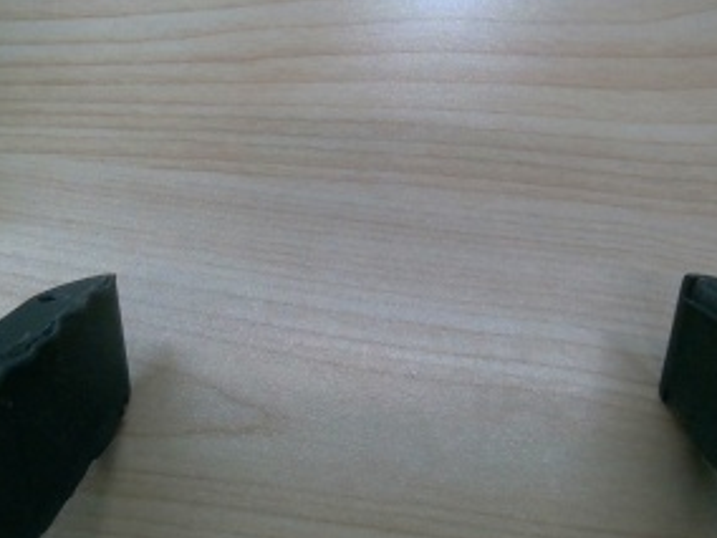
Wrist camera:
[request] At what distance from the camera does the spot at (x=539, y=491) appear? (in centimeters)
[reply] ~9.1 centimeters
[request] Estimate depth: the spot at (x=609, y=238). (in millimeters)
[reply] ~111 millimeters
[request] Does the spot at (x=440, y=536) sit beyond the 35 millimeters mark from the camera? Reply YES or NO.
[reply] YES
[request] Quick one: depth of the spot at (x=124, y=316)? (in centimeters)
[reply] ~10.3 centimeters
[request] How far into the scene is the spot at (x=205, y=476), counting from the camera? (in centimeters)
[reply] ~9.1 centimeters
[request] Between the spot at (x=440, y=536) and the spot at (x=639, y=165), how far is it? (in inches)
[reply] ~3.4 inches
